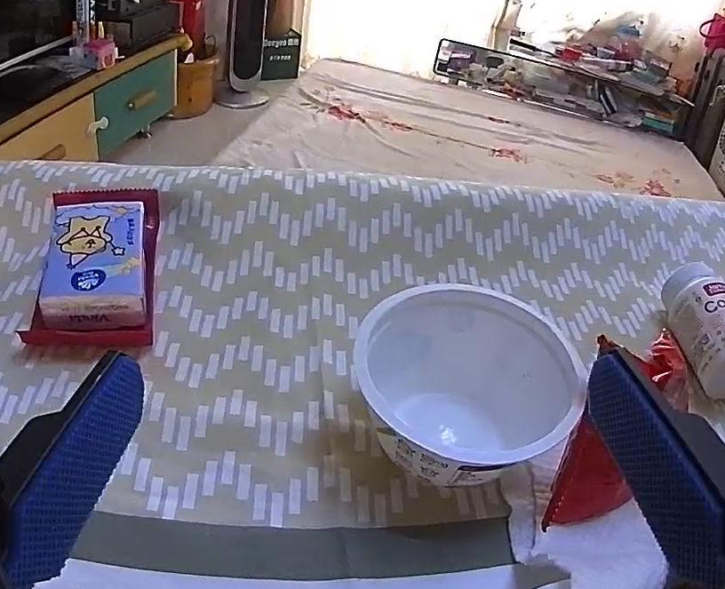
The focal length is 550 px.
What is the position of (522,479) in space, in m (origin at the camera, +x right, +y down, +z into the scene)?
(0.071, 0.085, 0.230)

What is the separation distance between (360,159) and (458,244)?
130.4 cm

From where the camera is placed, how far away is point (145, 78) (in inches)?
66.48

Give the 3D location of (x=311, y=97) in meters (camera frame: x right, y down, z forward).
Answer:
(-0.192, -0.731, 1.940)

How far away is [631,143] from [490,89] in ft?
2.28

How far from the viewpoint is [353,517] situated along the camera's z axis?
20.8 cm

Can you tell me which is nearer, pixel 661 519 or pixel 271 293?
pixel 661 519

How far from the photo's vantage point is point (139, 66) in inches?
63.80

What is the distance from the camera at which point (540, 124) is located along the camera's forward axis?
6.761 feet

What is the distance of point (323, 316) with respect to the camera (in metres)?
0.29

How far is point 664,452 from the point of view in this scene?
79 mm

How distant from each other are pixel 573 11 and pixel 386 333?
2.73 m

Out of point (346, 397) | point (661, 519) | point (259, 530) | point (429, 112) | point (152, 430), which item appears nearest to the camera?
point (661, 519)

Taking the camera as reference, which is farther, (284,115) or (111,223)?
(284,115)

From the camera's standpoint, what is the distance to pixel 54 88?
1.29 metres

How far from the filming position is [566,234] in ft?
1.20

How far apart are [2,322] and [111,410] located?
0.676 feet

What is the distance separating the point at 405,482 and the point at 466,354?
0.06 meters

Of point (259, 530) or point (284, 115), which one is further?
point (284, 115)

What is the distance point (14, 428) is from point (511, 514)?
21.8 cm

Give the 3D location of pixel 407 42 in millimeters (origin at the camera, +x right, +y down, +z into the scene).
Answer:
(233, -1272, 2561)

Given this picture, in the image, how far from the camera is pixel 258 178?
0.34m

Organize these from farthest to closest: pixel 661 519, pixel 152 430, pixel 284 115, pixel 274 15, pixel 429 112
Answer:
pixel 274 15
pixel 429 112
pixel 284 115
pixel 152 430
pixel 661 519
